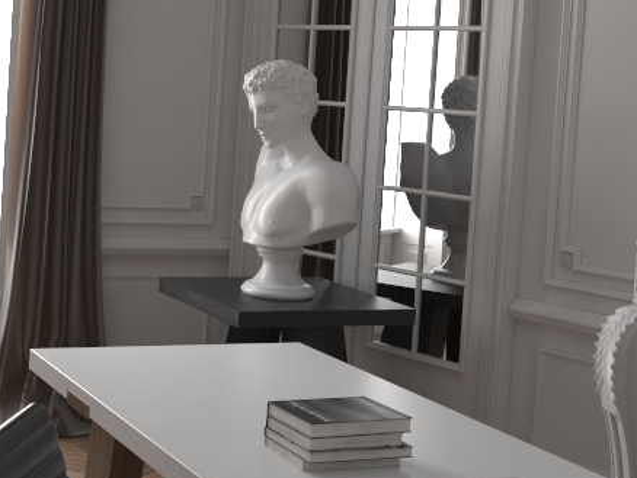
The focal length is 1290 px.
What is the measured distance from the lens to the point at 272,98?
16.1ft

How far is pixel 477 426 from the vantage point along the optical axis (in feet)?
10.9

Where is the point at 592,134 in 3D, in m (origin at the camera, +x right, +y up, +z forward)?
(0.99, 0.39, 4.82)

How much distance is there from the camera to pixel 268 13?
5.91 m

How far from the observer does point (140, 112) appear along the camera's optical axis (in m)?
5.90

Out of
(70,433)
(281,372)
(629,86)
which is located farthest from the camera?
(70,433)

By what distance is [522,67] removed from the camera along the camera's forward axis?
4.94 meters

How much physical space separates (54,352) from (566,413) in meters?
2.08

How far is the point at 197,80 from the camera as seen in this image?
6017mm

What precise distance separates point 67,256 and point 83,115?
632 millimetres

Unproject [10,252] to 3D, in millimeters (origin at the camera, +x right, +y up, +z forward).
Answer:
(-1349, -63, 5569)

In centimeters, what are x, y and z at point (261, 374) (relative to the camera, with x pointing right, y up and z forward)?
(-17, -38, 369)

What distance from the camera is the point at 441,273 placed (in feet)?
17.3

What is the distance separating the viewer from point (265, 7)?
593cm

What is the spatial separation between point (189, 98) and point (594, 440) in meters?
2.39

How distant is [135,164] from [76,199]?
406 millimetres

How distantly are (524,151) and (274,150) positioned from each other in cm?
97

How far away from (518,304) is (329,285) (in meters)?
0.81

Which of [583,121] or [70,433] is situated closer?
[583,121]

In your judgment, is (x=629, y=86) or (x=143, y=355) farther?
(x=629, y=86)

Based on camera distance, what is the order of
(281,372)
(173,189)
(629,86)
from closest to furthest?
(281,372), (629,86), (173,189)

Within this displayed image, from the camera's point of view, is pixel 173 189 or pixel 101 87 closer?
pixel 101 87

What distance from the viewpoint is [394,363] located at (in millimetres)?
5452
